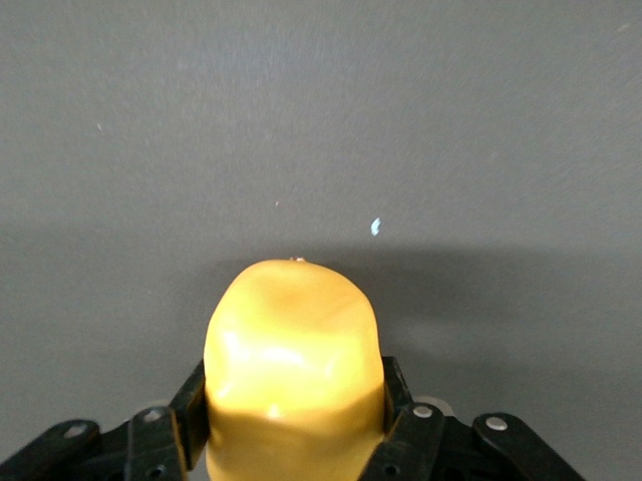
- From this vantage point, how far off is the potato at pixel x=294, y=372? Reply in plain English.
- Roughly 12cm.
- how far away is the point at x=446, y=402 from the point at x=245, y=150
Reply in plain English.
- Roughly 15cm.
- From the point at x=291, y=413, how far is the point at x=294, y=350? Reply in plain English.
- Best guess: 2cm.
- From where the camera stands, is the point at x=504, y=71 or the point at x=294, y=350 closer? Reply in plain English.
- That would be the point at x=294, y=350.
- Please tell me the depth of the point at x=291, y=413 as seen from the camera. Reply in plain English.
- Around 12cm.
- Checking: how far is the point at x=245, y=150 from my camera right now? Reply in plain English.
- Around 16cm.
- I need to know if the point at x=334, y=440 is closer than 30cm to the camera. (yes/no)
- Yes.
